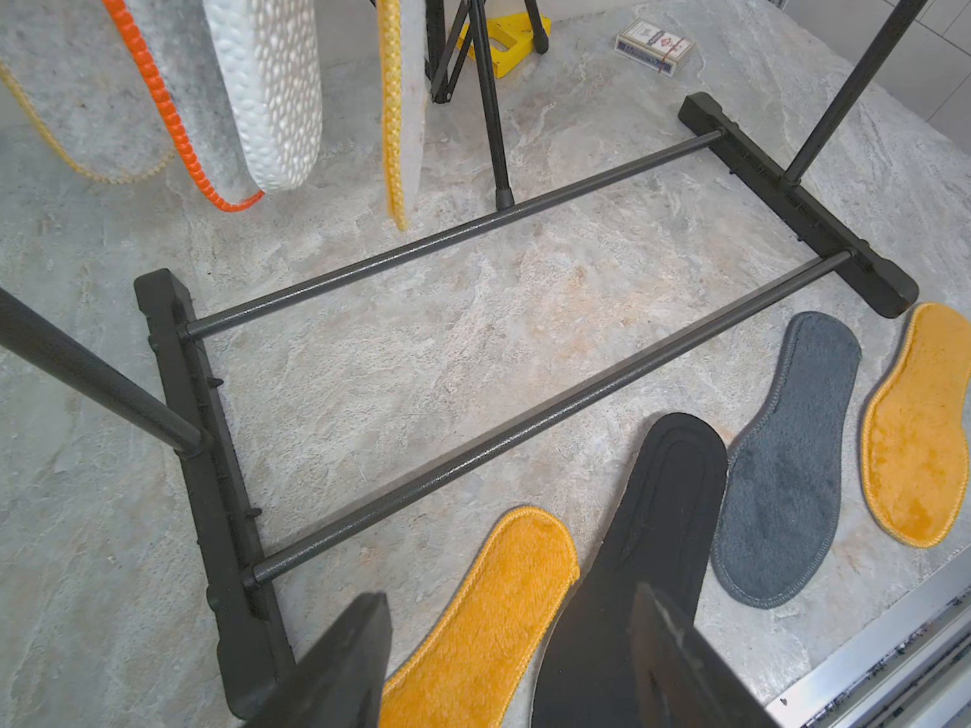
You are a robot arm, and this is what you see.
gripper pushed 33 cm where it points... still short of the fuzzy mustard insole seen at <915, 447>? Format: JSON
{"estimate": false}

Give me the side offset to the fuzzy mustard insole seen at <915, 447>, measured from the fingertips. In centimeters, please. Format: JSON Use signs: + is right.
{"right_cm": 31.9}

